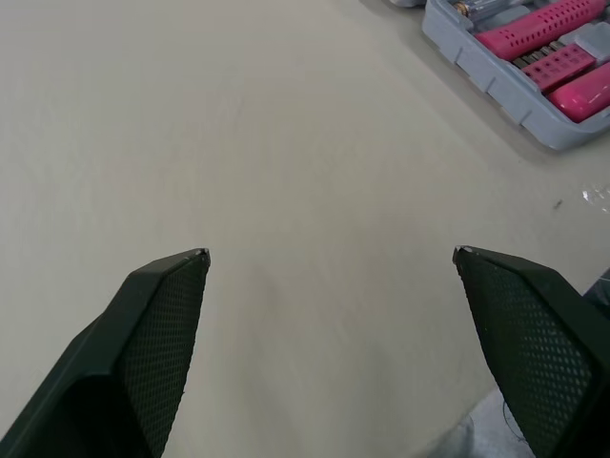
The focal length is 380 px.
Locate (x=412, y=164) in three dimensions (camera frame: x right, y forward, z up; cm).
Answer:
(5.2, 18.3, 3.3)

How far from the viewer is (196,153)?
178 mm

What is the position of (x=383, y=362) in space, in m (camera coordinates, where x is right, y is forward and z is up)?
(0.029, 0.140, -0.049)

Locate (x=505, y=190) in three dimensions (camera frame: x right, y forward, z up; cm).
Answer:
(9.6, 17.9, 2.0)

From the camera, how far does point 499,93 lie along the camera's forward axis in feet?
0.653

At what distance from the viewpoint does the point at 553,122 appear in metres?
0.184

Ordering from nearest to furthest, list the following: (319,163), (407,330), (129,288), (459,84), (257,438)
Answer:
(129,288) → (257,438) → (407,330) → (319,163) → (459,84)

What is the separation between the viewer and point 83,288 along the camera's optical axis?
0.481ft

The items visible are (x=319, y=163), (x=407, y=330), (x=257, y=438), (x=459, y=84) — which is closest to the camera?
(x=257, y=438)

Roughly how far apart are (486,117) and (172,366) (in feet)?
0.646

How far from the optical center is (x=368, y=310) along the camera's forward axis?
0.487 feet

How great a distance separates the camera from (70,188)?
167 mm

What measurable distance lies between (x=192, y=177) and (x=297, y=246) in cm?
5.9

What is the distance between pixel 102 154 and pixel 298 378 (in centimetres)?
13.6

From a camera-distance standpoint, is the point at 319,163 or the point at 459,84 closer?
the point at 319,163

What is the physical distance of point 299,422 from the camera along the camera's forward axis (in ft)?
0.420

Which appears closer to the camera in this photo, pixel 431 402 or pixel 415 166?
pixel 431 402

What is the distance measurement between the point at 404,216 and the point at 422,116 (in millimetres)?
63

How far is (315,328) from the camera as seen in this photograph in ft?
0.471

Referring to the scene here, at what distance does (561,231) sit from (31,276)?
229 mm

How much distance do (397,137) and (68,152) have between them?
0.160 meters

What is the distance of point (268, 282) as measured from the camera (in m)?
0.150

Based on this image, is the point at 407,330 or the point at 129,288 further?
the point at 407,330
